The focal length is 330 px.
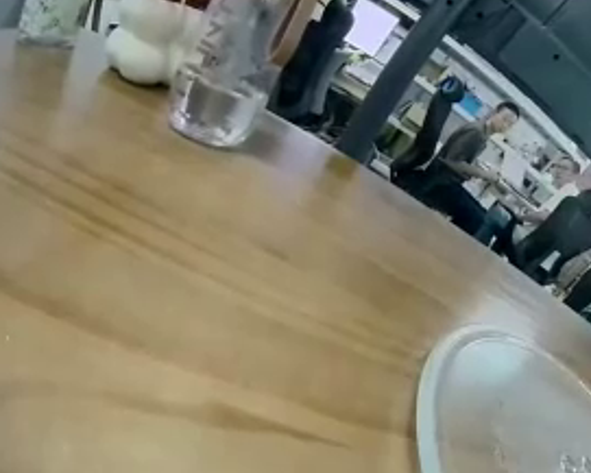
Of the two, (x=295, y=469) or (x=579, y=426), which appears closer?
(x=295, y=469)

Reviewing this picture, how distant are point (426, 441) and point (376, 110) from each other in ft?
1.78

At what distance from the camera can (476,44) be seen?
547 mm

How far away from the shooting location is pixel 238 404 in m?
0.11

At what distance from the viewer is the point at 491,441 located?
0.12 meters

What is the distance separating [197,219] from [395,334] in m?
0.13

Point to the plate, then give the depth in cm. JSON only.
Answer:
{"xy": [563, 445], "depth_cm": 12.4}

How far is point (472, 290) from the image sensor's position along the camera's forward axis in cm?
26.9

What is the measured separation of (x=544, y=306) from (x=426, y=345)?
297mm

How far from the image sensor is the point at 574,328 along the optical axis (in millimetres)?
341

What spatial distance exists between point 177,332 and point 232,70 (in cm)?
20.2

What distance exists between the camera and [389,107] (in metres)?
0.55

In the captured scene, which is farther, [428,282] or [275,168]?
[275,168]

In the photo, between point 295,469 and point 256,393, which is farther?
point 256,393

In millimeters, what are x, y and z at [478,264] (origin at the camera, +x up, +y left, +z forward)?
(-24, -205, 341)

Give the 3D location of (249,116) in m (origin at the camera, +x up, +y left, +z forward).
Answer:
(0.094, 0.039, 0.286)

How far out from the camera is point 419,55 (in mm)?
507

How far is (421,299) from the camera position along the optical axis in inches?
8.64
